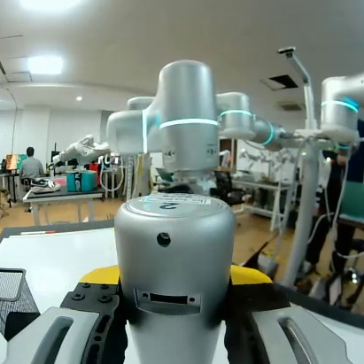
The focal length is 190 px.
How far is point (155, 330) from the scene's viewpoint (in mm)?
67

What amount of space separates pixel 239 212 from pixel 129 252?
3868mm

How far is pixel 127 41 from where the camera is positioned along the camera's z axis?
6.365 feet

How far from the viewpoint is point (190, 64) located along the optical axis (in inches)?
10.15

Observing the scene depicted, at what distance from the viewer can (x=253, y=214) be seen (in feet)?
12.275

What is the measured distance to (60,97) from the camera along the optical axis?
11.061ft

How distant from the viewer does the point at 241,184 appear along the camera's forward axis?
12.447 feet

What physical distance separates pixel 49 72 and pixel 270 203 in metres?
4.838

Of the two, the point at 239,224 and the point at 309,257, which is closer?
the point at 309,257

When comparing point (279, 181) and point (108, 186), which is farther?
point (108, 186)

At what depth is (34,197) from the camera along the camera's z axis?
1136mm

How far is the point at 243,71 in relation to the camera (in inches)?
103.53

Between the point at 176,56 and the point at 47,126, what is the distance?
3.564 meters

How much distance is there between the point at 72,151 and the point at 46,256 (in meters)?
1.258

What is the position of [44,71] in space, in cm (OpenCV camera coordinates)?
(-233.9, -192.9, 214.5)

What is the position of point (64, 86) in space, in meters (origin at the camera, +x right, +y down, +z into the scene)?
(-2.380, -1.966, 2.939)

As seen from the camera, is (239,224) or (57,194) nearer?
(57,194)

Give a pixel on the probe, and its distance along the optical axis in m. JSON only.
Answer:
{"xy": [174, 268], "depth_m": 0.065}
